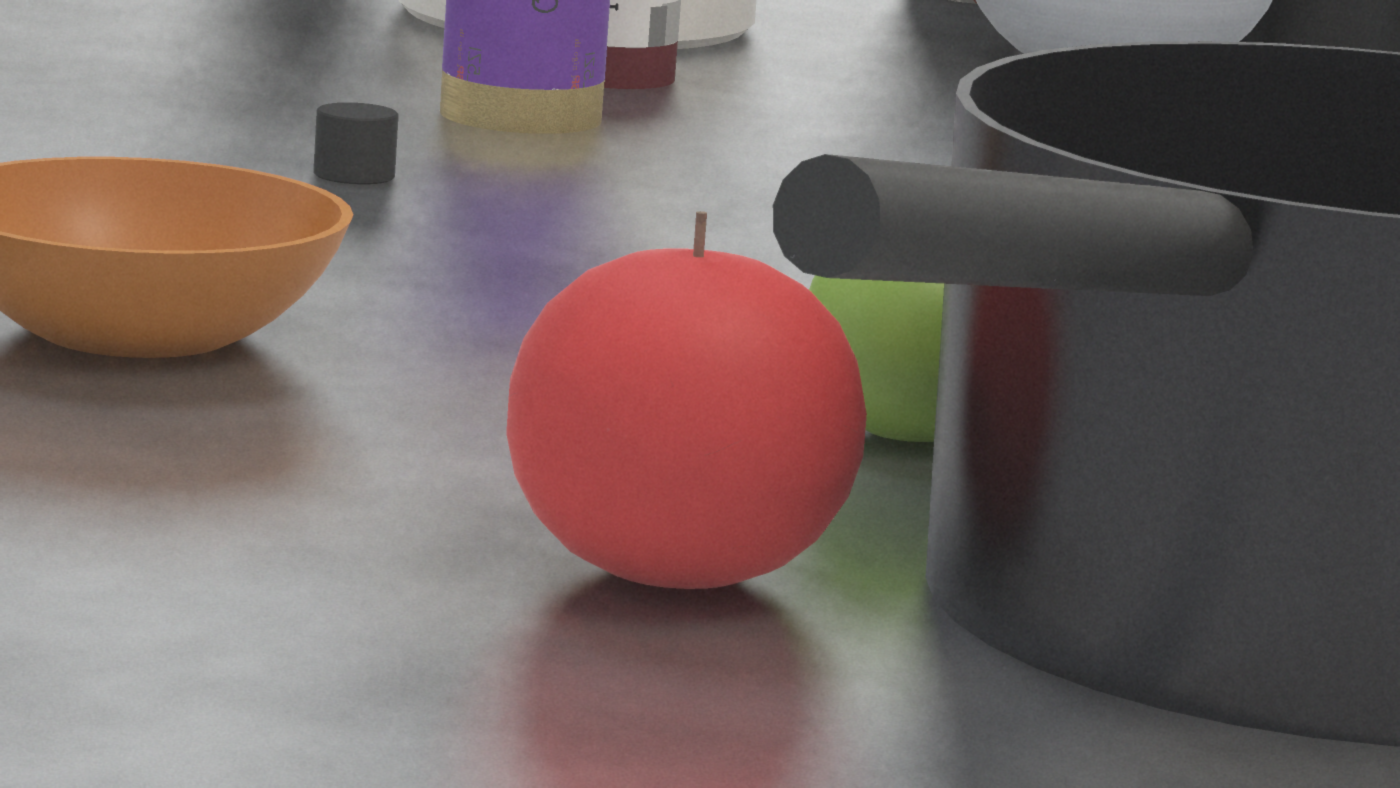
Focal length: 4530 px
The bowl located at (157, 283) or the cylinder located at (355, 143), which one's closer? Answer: bowl
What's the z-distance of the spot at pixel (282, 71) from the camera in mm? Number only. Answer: 1590
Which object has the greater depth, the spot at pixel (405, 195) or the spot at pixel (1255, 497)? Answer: spot at pixel (405, 195)
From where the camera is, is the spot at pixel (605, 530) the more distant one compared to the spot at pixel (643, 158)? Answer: no
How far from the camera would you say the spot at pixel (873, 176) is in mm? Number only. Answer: 800
